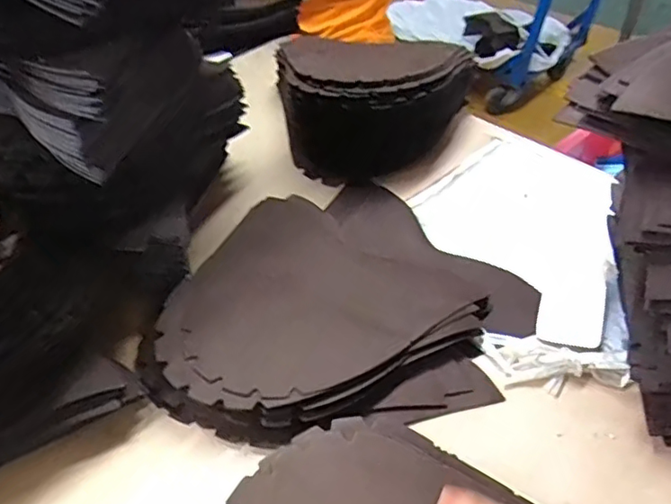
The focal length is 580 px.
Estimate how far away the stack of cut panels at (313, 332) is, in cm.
55.4
